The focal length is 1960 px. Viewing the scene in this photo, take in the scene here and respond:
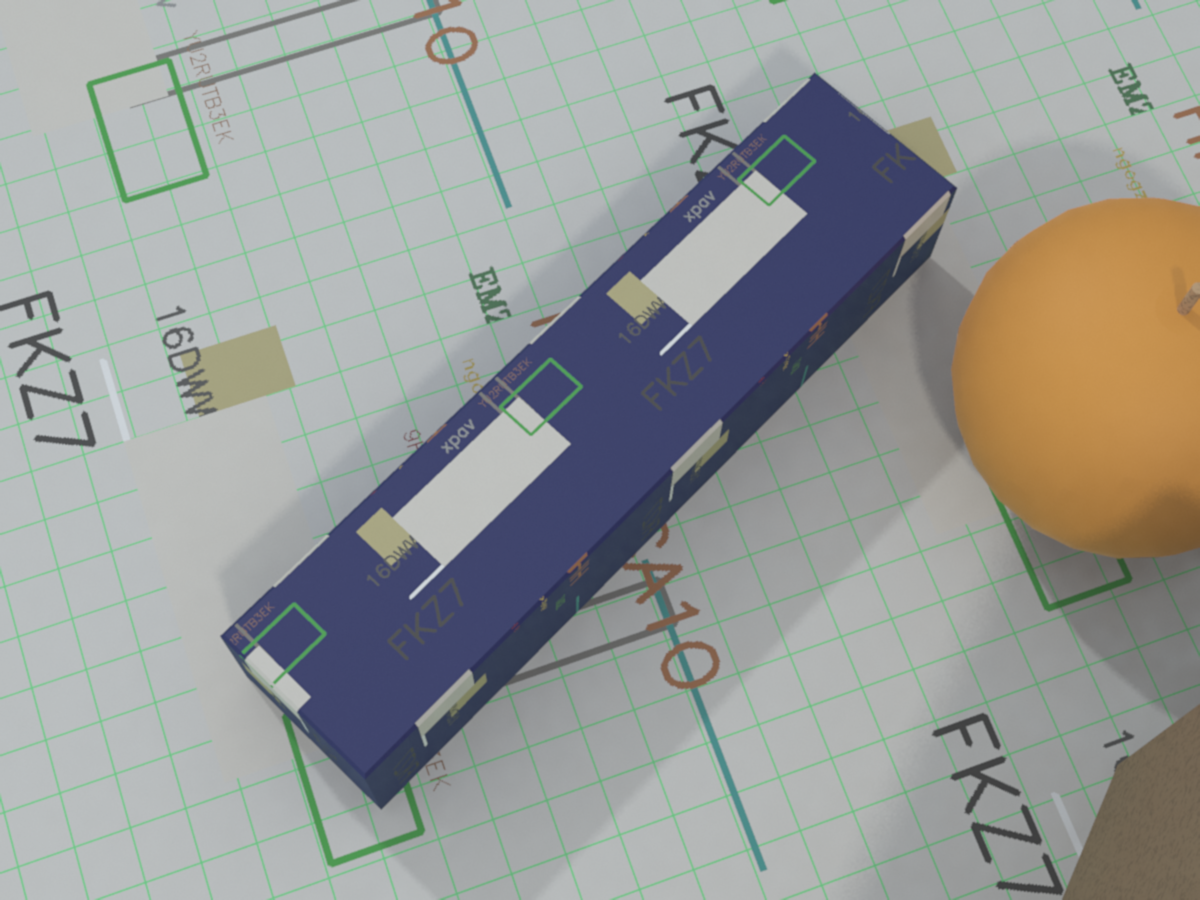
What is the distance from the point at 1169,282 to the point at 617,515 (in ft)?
0.399

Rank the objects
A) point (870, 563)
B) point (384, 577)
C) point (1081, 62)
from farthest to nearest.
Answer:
point (1081, 62) > point (870, 563) > point (384, 577)

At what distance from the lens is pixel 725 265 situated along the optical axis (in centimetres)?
43.3

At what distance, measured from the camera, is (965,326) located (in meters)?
0.423

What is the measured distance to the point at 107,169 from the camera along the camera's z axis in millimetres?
480

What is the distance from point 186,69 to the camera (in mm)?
490

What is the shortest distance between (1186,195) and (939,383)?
8.1 centimetres

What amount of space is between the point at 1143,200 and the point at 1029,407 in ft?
0.176

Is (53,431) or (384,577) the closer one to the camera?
(384,577)

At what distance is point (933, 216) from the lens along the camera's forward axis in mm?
443

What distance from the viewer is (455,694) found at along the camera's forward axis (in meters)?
0.403

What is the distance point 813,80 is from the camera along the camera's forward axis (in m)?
0.449

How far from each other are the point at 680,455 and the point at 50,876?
0.162 m

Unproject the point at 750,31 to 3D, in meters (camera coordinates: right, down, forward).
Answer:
(0.038, -0.106, 0.496)

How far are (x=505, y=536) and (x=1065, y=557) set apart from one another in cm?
13.2

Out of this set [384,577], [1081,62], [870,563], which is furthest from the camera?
[1081,62]

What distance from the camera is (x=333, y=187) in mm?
479

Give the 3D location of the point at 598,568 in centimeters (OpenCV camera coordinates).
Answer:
(0.0, 2.6, 42.7)

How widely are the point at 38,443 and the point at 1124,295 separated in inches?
9.65

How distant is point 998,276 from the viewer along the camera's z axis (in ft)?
1.368

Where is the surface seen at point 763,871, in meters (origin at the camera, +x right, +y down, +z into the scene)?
(0.035, 0.091, 0.424)

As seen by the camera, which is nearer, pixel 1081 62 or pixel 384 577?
pixel 384 577

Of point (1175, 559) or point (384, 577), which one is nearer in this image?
point (384, 577)
